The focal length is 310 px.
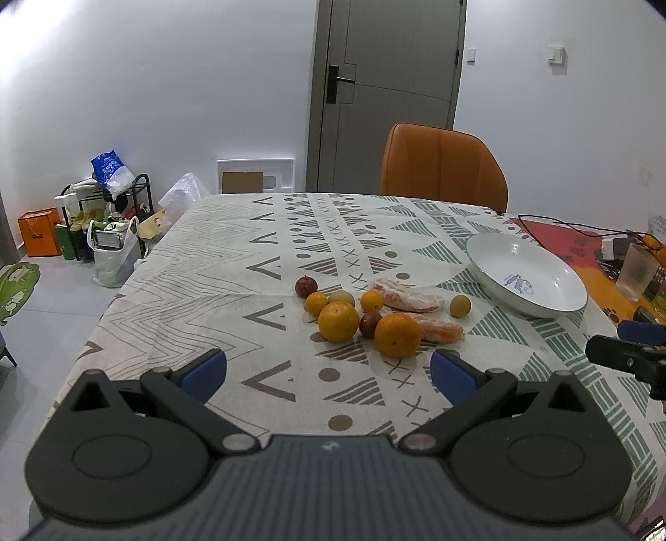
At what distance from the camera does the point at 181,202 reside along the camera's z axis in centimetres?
153.4

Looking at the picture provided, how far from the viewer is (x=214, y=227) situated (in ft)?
1.593

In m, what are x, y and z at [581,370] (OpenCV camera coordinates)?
(0.296, 0.109, 0.262)

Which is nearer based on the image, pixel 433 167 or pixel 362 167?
pixel 433 167

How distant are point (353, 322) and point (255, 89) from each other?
1.680m

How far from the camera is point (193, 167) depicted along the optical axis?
5.460 ft

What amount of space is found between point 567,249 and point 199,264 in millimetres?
755

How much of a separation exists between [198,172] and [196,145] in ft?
0.562

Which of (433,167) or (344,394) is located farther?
(433,167)

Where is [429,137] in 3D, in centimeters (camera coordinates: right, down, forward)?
(31.7, -44.9, 88.3)

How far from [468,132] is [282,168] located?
1.123m

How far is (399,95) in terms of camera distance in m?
1.574

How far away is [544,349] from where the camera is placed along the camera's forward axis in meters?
0.294

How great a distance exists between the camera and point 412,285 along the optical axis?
1.266 feet

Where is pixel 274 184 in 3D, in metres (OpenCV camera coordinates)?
(-0.330, -0.559, 1.776)

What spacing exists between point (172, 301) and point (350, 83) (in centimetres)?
167.4

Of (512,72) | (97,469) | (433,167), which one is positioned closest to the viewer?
(97,469)

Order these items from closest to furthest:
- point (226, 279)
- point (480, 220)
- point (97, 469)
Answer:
1. point (97, 469)
2. point (226, 279)
3. point (480, 220)

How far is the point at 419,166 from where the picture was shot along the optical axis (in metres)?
0.877

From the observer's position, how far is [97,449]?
0.045 metres

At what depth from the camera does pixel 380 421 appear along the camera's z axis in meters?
0.222

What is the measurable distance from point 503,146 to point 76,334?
233.1 centimetres

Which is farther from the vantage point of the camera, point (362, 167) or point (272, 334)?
point (362, 167)
